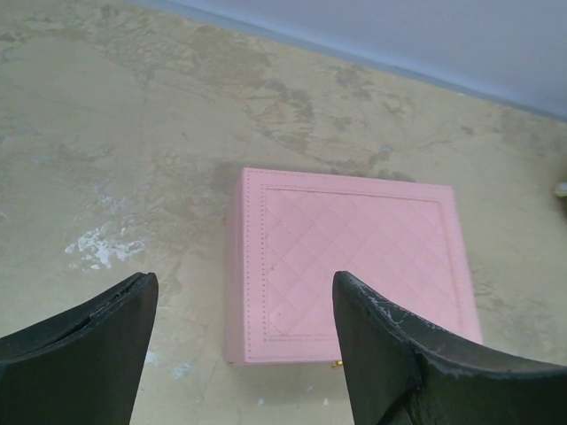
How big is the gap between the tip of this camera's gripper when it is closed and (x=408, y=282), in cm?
25.5

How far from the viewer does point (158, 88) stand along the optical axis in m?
0.473

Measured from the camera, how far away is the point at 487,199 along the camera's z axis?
56.9 cm

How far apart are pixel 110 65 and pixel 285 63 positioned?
9.31 inches

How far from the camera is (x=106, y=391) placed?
9.6 cm

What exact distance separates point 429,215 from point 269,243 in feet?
0.565

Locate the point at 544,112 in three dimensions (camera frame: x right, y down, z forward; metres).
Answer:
(0.448, -0.171, 0.676)

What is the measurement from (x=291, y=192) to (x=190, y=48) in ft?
0.940

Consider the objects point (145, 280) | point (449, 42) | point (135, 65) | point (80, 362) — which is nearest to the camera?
point (80, 362)

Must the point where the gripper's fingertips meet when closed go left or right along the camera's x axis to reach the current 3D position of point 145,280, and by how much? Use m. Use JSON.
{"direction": "left", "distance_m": 0.033}

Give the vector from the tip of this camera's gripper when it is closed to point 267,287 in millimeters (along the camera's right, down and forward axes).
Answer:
(2, 37, 172)

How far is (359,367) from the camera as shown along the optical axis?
0.365ft

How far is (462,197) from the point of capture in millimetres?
556

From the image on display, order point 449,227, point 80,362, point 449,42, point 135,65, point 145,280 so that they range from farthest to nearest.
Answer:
point 449,42
point 135,65
point 449,227
point 145,280
point 80,362

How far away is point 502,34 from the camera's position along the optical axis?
557 millimetres

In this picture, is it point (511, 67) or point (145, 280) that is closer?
point (145, 280)

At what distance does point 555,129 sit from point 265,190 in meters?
0.588

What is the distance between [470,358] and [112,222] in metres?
0.397

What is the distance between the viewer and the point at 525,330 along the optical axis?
0.509m

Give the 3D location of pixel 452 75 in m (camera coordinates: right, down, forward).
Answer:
(0.273, -0.222, 0.631)

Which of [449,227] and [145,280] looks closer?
[145,280]

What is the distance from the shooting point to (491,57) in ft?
1.954

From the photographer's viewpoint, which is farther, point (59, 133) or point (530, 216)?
point (530, 216)

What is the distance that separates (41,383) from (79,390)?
0.054ft

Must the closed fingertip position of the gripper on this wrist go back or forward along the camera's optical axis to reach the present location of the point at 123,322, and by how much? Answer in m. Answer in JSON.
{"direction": "back", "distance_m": 0.039}

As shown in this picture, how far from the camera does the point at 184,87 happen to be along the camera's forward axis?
1.588ft

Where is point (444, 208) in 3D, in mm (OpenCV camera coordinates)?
(166, -4, 402)
